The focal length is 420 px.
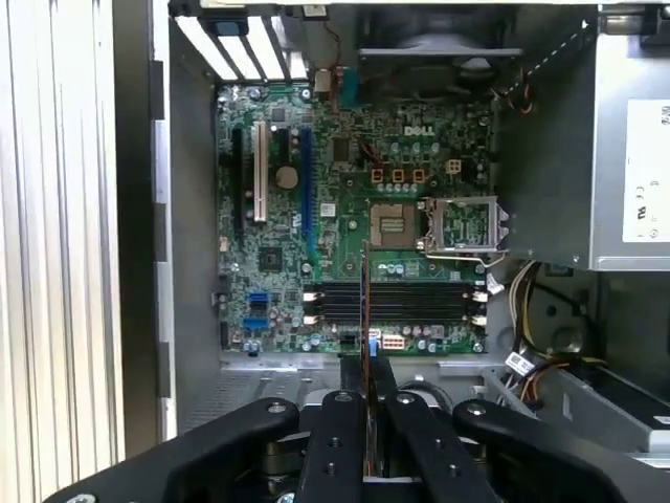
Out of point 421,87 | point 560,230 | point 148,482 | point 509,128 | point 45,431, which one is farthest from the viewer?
point 45,431

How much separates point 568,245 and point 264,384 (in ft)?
0.859

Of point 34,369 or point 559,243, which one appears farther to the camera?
point 34,369

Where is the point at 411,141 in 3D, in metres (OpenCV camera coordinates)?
(0.068, -0.102, 0.369)

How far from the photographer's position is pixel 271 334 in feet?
1.262

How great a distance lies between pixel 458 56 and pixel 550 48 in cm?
8.2

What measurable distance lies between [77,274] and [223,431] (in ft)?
1.229

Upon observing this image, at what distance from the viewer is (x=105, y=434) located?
40.6 centimetres

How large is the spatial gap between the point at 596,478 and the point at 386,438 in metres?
0.051

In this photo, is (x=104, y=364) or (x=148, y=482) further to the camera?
(x=104, y=364)

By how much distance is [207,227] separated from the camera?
1.179ft

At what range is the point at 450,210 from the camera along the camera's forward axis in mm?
371

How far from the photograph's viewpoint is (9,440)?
41.1 centimetres

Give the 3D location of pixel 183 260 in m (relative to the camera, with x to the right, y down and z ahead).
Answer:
(-0.113, 0.003, 0.307)

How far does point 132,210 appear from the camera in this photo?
221mm

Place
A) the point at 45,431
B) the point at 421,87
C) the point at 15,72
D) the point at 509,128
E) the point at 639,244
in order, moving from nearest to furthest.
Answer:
the point at 639,244, the point at 421,87, the point at 509,128, the point at 15,72, the point at 45,431

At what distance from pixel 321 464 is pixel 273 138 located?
0.327 meters

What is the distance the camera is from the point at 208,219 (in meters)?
0.360

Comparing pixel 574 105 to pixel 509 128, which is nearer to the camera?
pixel 574 105

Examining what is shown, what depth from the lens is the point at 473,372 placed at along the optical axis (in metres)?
0.386

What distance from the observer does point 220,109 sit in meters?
0.369

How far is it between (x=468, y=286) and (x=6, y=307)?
44.6 centimetres

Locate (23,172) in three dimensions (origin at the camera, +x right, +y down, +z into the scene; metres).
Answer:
(-0.300, -0.081, 0.393)
